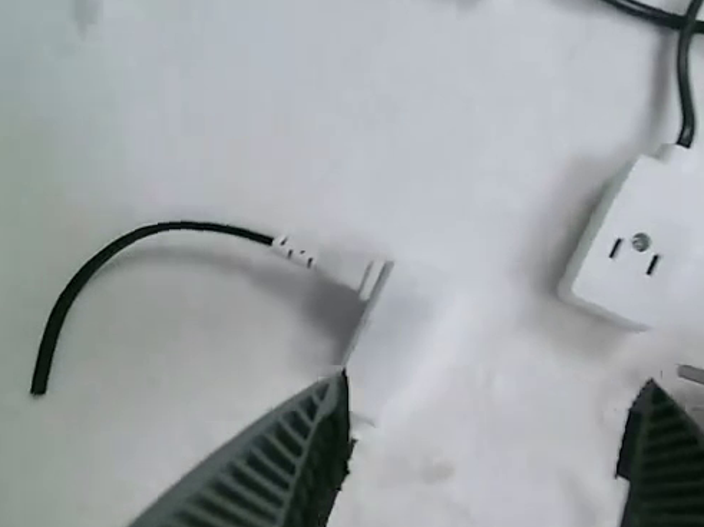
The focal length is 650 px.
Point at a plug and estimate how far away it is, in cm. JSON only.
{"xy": [631, 255], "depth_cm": 19.0}
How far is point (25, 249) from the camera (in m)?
0.219
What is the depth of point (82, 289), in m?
0.217
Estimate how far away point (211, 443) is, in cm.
21.3
